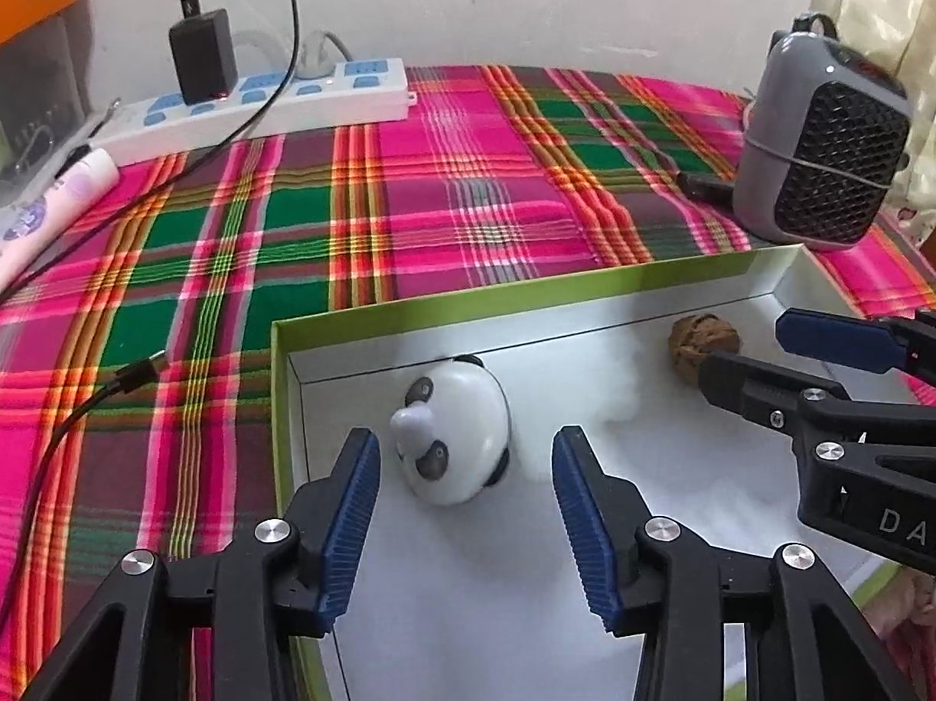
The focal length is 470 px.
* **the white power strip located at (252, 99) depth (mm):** 282
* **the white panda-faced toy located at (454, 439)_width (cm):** 3.7
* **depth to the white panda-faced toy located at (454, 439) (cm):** 13.3
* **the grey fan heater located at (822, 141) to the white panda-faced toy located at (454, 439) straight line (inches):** 9.5
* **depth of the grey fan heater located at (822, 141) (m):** 0.186
